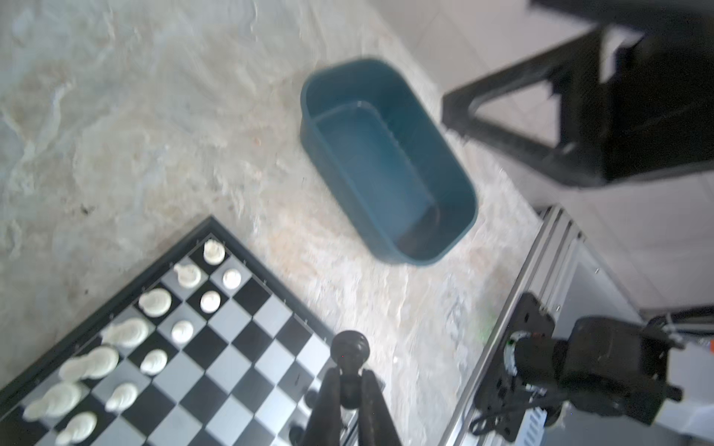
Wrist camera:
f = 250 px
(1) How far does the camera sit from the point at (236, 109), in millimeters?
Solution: about 311 mm
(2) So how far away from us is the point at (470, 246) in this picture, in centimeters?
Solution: about 39.9 cm
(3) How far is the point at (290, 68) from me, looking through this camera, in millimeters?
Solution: about 355 mm
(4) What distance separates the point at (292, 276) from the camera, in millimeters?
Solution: about 287 mm
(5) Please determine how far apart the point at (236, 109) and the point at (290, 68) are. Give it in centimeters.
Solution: about 10.5 cm
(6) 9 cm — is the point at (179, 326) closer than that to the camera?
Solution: no
